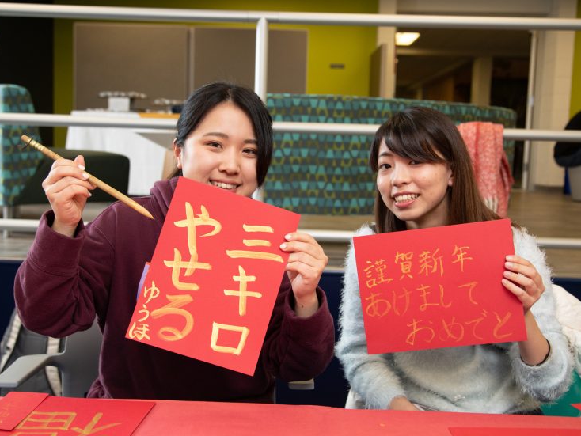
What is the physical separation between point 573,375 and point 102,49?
7.11 m

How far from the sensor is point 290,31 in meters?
6.75

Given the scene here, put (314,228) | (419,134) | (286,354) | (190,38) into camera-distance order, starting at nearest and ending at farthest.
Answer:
(286,354) → (419,134) → (314,228) → (190,38)

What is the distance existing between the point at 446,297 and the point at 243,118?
1.42 feet

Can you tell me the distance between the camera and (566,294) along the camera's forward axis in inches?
46.8

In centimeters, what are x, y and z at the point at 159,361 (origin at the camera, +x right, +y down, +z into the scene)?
(-21, 23, 92)

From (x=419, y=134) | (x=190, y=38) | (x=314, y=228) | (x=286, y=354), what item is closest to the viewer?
(x=286, y=354)

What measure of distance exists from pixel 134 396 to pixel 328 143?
84.5 inches

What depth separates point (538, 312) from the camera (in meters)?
1.00

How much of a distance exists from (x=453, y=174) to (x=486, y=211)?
0.35 feet

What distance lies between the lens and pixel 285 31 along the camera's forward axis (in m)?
6.77

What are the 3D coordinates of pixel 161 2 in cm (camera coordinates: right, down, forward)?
(-175, -291, 757)

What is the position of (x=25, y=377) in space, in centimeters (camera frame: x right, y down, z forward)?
(-44, 26, 93)

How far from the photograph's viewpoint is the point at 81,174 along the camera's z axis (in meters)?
0.71

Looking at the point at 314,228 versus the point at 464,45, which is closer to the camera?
the point at 314,228

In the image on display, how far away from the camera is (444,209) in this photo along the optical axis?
1.11 metres

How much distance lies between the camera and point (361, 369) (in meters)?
1.04

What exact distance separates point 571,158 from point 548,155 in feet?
9.62

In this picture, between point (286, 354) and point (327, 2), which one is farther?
point (327, 2)

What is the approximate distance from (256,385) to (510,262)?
461mm

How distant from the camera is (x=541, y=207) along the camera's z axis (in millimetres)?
4588

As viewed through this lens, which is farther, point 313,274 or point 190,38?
point 190,38

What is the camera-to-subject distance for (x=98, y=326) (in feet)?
3.67
